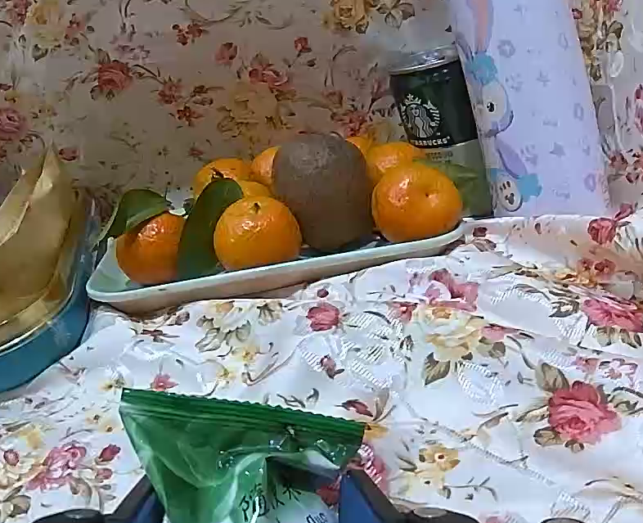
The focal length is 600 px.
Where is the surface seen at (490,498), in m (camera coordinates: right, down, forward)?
(0.048, 0.064, 0.155)

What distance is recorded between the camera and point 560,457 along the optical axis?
0.536 feet

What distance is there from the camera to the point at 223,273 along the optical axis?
268mm

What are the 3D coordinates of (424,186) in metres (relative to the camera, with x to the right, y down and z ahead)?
(0.049, -0.036, 0.284)

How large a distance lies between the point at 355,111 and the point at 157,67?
127mm

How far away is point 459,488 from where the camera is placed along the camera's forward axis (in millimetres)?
161

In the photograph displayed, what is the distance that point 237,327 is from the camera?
0.245 meters

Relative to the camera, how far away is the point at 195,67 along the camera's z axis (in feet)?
1.160

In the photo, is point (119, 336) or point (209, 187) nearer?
point (119, 336)

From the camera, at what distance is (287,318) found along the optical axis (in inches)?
9.15

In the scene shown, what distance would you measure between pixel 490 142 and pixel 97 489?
0.774 feet

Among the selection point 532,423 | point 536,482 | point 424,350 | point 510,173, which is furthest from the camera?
point 510,173

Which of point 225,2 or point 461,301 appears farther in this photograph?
point 225,2

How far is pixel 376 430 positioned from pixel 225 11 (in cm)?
25.9

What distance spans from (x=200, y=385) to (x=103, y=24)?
23.0cm

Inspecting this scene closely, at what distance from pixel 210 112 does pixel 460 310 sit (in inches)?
8.86

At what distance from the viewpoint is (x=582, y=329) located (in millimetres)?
214

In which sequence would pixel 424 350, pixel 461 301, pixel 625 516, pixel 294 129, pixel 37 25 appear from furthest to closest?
1. pixel 294 129
2. pixel 37 25
3. pixel 461 301
4. pixel 424 350
5. pixel 625 516

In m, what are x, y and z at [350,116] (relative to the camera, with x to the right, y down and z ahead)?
(0.020, -0.094, 0.388)

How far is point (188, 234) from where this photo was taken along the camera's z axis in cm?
28.7

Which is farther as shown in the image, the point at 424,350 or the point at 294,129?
the point at 294,129

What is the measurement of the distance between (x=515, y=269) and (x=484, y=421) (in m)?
0.082

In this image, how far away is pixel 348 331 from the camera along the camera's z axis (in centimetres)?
22.2
